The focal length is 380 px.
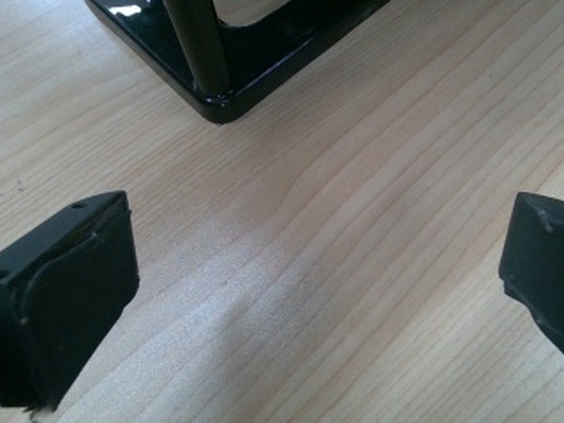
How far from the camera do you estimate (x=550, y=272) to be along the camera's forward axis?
0.218ft

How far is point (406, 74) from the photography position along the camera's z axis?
0.180 metres

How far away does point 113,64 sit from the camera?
198 mm

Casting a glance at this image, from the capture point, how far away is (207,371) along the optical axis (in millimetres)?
137

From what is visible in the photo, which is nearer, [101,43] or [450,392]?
[450,392]

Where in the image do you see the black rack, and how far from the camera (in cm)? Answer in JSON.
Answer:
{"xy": [224, 83], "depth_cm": 16.4}

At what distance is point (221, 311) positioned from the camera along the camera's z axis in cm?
14.5

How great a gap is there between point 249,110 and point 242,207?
4.9 cm

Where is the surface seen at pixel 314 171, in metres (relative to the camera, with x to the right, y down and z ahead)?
(0.014, -0.017, 0.164)

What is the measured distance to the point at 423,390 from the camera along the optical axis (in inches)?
5.08

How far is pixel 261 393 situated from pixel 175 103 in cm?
13.4

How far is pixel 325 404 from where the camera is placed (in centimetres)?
13.0

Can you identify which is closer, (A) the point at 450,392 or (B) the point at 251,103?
(A) the point at 450,392

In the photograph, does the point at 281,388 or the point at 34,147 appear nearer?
the point at 281,388

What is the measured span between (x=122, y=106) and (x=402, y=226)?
0.465 feet

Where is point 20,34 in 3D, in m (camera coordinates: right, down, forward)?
(-0.142, -0.096, 0.211)

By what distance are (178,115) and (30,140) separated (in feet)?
0.232

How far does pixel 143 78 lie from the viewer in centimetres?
19.2
